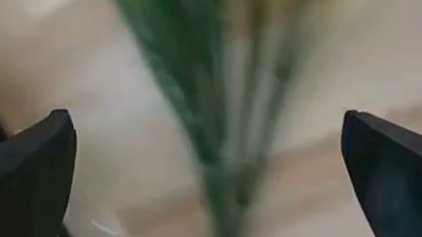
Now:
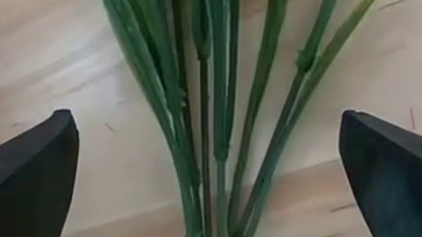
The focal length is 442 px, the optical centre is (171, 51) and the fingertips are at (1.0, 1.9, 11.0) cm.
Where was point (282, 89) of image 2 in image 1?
[268, 91]
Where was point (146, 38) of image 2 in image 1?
[165, 64]
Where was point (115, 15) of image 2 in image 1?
[144, 46]
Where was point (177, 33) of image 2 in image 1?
[187, 57]
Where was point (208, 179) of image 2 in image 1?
[219, 159]
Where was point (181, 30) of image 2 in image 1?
[190, 55]
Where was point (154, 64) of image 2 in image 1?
[173, 79]
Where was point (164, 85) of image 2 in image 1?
[183, 92]
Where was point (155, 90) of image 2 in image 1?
[175, 98]
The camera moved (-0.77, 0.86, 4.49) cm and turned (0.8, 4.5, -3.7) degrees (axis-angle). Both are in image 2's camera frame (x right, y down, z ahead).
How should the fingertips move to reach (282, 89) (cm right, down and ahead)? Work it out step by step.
Match in image 1: (268, 91)
Lens distortion: small
Corrected for the turn = (268, 91) rotated by (-0.8, -4.5, 3.7) degrees = (229, 102)
Parallax in x = 229 - 282 = -53 px
Pixels from centre = 229 - 171 = 58 px
Depth = (focal length · move right - pixels from centre · move ahead) / parallax = (442 · (-0.77) - 58 · 4.49) / (-53) = (-340.34 - 260.42) / (-53) = -600.76 / (-53) = 11.3 cm
Right of the camera = (x - centre x) · depth / focal length = (282 - 171) · 11.3 / 442 = 2.8 cm
Down from the camera = (y - centre y) · depth / focal length = (89 - 51) · 11.3 / 442 = 1.0 cm
Offset = (right, down, depth) - fingertips = (2.8, 1.0, 11.3) - (1.0, 1.9, 11.0) = (1.8, -0.9, 0.3) cm
Would closing now pinch that exact spot? maybe
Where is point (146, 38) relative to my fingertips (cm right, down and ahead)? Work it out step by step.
Match in image 1: (165, 64)
Lens distortion: small
Corrected for the turn = (165, 64) rotated by (-0.8, -4.5, 3.7) degrees = (129, 69)
Parallax in y = 69 - 38 = 31 px
Pixels from centre = 69 - 51 = 18 px
Depth = (focal length · move down - pixels from centre · move ahead) / parallax = (442 · 0.86 - 18 · 4.49) / 31 = (380.12 - 80.82) / 31 = 299.3 / 31 = 9.7 cm
Right of the camera = (x - centre x) · depth / focal length = (146 - 171) · 9.7 / 442 = -0.5 cm
Down from the camera = (y - centre y) · depth / focal length = (38 - 51) · 9.7 / 442 = -0.3 cm
Offset = (right, down, depth) - fingertips = (-0.5, -0.3, 9.7) - (1.0, 1.9, 11.0) = (-1.5, -2.2, -1.3) cm
Would closing now pinch that exact spot? no
